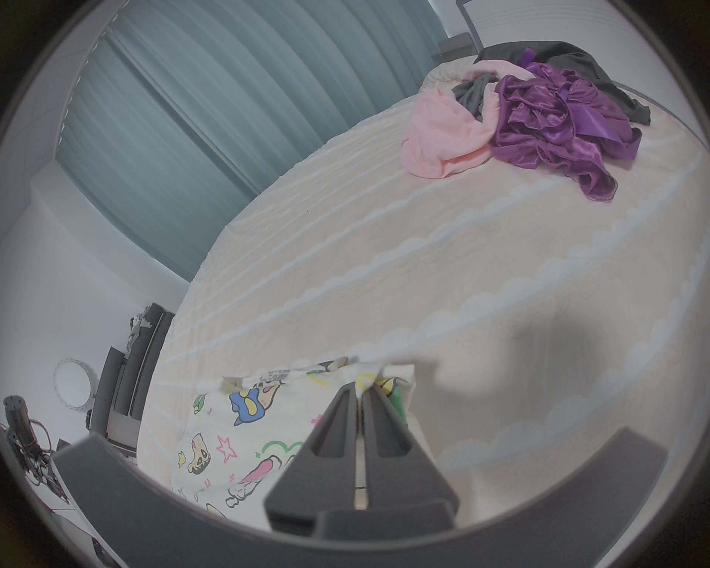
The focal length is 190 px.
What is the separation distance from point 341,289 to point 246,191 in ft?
5.03

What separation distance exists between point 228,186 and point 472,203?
5.397 feet

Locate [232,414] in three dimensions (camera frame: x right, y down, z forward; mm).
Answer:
(-87, 92, 106)

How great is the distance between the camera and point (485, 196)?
14.8 cm

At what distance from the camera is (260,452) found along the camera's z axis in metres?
0.08

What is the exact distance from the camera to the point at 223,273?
48.1 cm

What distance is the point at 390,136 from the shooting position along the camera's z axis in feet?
1.28

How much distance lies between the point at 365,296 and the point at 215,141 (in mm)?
1600

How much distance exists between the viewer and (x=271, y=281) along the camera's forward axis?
0.27 m

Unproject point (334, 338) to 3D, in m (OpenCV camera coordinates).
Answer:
(-0.017, 0.044, 0.155)

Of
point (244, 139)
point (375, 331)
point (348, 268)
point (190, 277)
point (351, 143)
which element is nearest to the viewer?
point (375, 331)

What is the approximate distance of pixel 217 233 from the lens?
58.09 inches

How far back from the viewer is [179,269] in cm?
170.8

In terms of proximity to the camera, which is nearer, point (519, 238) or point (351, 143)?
point (519, 238)

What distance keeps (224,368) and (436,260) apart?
11.40 inches

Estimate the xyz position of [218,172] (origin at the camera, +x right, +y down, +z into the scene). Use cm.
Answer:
(-100.7, -83.1, 110.8)

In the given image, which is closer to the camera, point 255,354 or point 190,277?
point 255,354

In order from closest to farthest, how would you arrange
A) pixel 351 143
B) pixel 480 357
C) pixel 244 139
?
pixel 480 357, pixel 351 143, pixel 244 139

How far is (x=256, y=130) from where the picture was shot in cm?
96.2

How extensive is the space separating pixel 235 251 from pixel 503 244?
63.8 cm

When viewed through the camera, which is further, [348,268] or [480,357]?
[348,268]

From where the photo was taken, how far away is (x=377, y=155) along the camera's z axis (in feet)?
1.13

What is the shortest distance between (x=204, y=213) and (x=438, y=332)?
1.90 m
